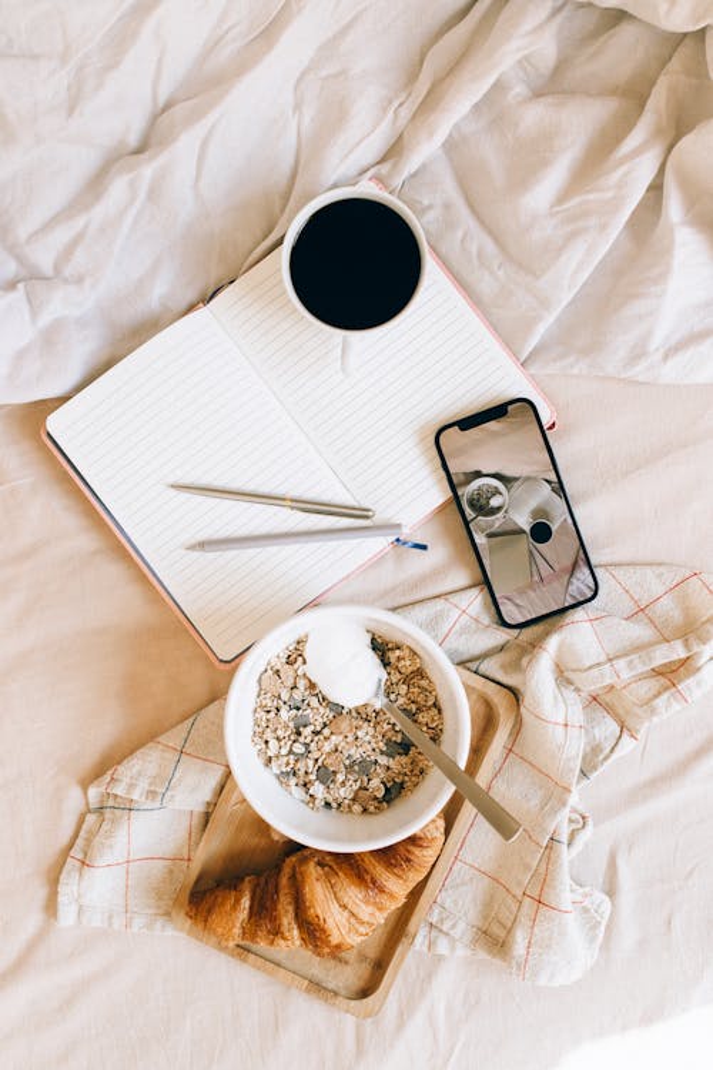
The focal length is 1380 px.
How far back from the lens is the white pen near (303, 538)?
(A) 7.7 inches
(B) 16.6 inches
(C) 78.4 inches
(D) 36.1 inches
(D) 36.1 inches
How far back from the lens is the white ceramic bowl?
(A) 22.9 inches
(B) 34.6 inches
(B) 34.6 inches
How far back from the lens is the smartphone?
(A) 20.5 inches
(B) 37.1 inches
(B) 37.1 inches
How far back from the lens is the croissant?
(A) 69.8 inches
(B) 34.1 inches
(B) 34.1 inches
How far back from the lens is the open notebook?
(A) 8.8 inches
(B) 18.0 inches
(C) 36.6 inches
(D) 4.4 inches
(C) 36.6 inches
